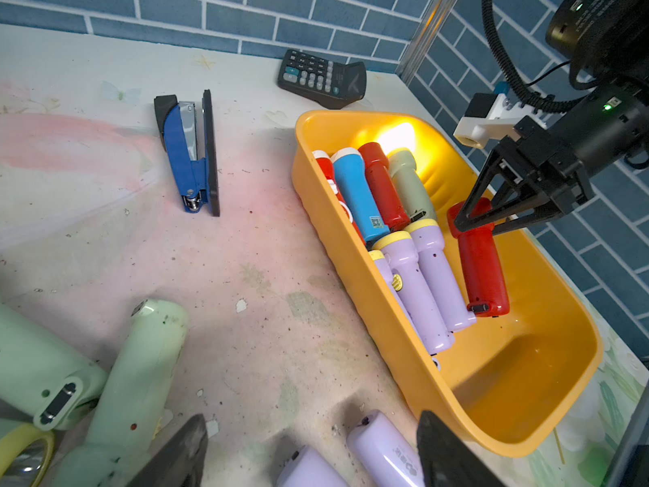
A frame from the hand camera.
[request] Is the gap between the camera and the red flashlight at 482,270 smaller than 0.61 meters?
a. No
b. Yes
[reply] b
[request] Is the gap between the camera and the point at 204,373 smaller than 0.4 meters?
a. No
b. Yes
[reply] b
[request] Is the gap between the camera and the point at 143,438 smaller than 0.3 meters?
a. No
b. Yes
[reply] b
